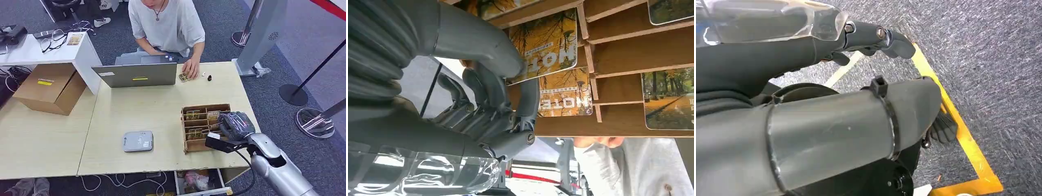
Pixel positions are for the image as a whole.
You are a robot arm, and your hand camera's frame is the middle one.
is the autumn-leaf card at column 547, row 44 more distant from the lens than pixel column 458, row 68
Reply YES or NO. NO
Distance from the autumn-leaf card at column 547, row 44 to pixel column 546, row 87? about 4.1 centimetres
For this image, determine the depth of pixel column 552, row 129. about 17.4 centimetres
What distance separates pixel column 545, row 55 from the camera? about 12.1 centimetres
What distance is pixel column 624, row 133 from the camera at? about 14.7 centimetres
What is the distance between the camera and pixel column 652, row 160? about 69.0 centimetres
